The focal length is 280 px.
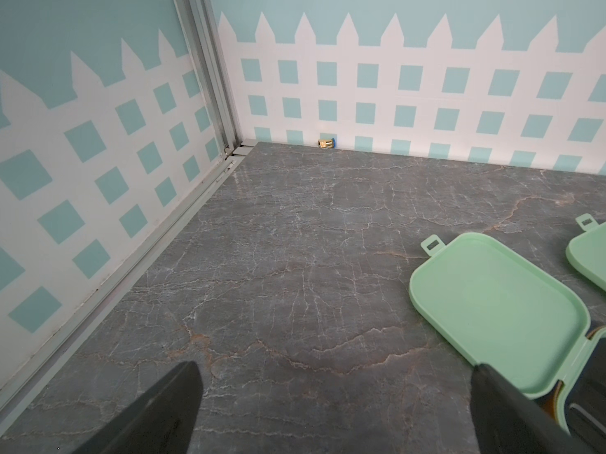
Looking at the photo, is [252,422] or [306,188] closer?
[252,422]

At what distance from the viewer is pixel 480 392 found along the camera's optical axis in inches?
3.31

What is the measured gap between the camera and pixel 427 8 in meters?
0.321

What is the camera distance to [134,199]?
14.46 inches

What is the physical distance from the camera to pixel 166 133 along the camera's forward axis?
0.398 meters

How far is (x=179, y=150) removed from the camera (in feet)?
1.390

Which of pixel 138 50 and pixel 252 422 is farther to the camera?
pixel 138 50

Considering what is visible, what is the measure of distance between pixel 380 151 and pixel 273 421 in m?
0.373

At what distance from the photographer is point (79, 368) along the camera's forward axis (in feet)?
0.726

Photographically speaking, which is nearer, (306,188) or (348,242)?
(348,242)

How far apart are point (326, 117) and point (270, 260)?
0.268m

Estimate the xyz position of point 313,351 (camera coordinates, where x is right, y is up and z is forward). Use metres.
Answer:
(0.009, -0.087, 0.207)

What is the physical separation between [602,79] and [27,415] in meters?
0.626

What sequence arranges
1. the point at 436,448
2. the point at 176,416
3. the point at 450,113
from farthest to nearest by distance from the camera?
1. the point at 450,113
2. the point at 436,448
3. the point at 176,416

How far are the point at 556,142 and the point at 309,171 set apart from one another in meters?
0.353

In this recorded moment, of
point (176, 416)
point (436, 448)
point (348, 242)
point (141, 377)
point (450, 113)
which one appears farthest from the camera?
point (450, 113)

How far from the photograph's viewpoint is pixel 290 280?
25.6 cm

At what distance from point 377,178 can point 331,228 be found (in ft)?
0.351

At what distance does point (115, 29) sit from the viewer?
315mm

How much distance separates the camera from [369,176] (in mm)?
360

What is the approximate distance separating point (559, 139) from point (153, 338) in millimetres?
529

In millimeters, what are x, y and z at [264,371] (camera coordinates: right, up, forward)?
(-26, -97, 202)

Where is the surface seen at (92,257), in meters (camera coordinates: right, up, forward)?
(-0.227, -0.031, 0.327)
